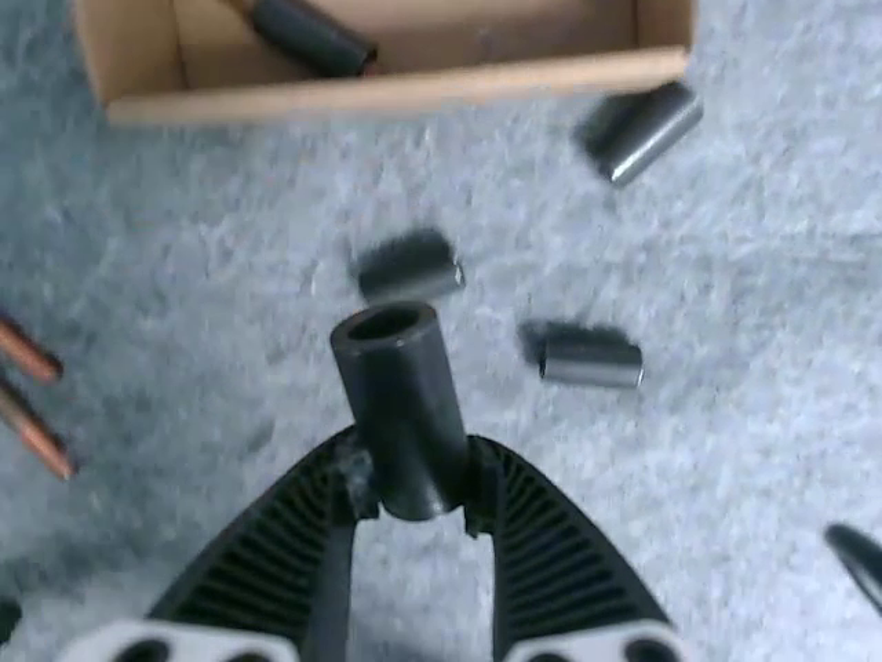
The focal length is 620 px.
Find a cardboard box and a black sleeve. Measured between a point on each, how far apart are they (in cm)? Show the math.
Cardboard box: pixel (387, 86), depth: about 16.0 cm
Black sleeve: pixel (401, 407), depth: about 10.5 cm
Difference across the image: about 7.6 cm
Depth difference = 16.0 - 10.5 = 5.5 cm
Straight-line distance = sqrt(difference across the image^2 + depth difference^2) = sqrt(7.6^2 + 5.5^2) = 9.4 cm
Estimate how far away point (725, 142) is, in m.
0.21
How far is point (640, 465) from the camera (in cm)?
24.2
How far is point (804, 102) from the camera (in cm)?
20.7
